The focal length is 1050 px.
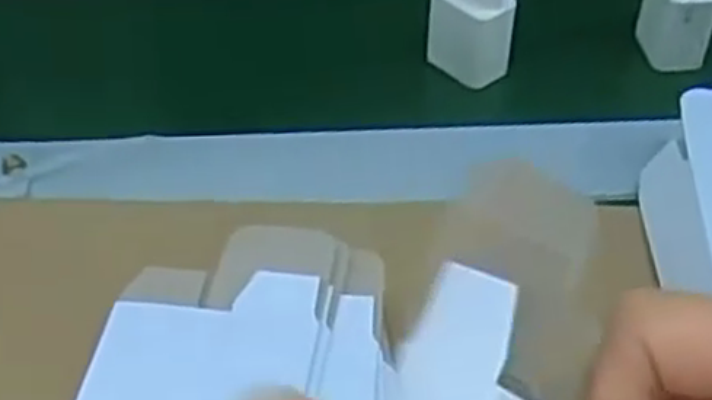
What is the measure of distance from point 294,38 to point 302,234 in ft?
1.739

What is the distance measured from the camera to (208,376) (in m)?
0.346

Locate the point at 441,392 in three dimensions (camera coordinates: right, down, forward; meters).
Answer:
(0.018, 0.040, 0.220)

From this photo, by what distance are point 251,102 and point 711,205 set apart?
52.9cm

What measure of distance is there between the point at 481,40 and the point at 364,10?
0.373 m

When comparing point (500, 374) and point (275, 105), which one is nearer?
point (500, 374)

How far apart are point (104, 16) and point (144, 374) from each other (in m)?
0.585

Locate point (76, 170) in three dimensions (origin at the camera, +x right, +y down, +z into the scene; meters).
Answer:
(-0.131, -0.014, 0.489)

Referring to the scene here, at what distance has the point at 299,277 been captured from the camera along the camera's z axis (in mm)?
376

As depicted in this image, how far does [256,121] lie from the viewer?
893 millimetres

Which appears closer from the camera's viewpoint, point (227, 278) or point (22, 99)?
point (227, 278)

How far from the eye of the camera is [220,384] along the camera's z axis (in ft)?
1.130

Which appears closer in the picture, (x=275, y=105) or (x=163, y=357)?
(x=163, y=357)

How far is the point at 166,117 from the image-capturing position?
2.896ft

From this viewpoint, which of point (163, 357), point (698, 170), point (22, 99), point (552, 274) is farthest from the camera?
point (22, 99)

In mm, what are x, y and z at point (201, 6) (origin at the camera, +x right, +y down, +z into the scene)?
(-131, -165, 888)

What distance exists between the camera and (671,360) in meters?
0.213

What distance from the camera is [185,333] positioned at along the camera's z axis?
1.175 feet

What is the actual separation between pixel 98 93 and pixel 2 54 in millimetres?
83

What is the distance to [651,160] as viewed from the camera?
0.466m

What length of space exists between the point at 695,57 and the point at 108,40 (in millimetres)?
503

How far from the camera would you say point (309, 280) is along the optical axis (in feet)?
1.228

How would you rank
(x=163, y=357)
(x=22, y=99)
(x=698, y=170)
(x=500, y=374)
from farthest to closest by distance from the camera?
(x=22, y=99) > (x=698, y=170) > (x=163, y=357) > (x=500, y=374)
